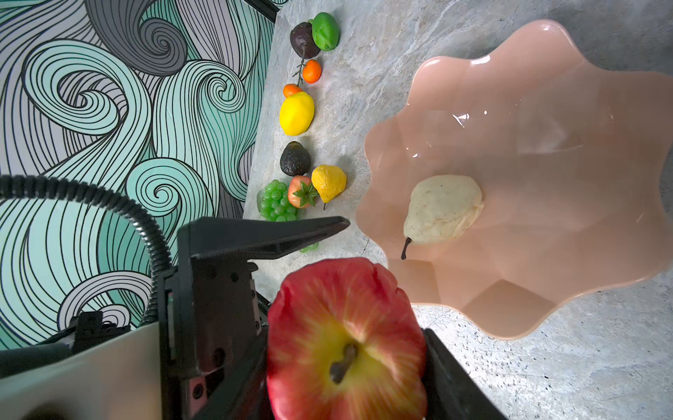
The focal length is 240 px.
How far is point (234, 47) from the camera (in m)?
0.655
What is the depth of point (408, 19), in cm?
36.0
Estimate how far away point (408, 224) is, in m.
0.233
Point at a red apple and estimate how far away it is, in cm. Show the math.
Location: (347, 342)
Edges: (268, 338), (423, 338)
Size in the image = 423 − 268 = 155 px
Physical size ≈ 5.2 cm
Distance from the camera = focal length × physical size / size in the image = 240 × 5.2 / 155 = 8.1 cm
